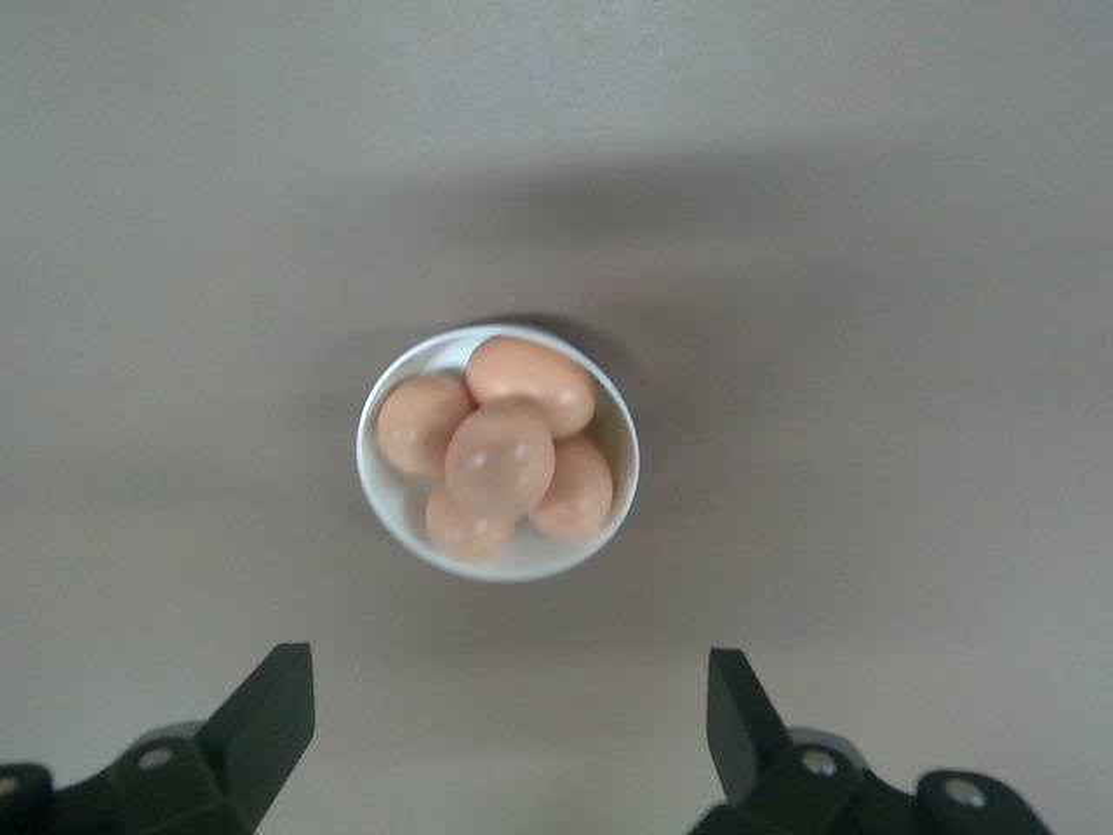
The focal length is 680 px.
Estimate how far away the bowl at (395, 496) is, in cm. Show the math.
Physical size ~ 12.0 cm
Opposite edges: (357, 453), (639, 453)
Size in the image = 639 - 357 = 282 px
Distance from the camera = focal length * physical size / size in the image = 680 * 12.0 / 282 = 28.9 cm
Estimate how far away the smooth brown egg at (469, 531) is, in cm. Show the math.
Physical size ~ 3.8 cm
Opposite edges: (426, 508), (501, 549)
Size in the image = sqrt((501 - 426)**2 + (549 - 508)**2) = 85 px
Distance from the camera = focal length * physical size / size in the image = 680 * 3.8 / 85 = 30.4 cm
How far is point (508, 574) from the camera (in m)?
0.310
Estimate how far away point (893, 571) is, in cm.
35.9
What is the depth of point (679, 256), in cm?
29.3
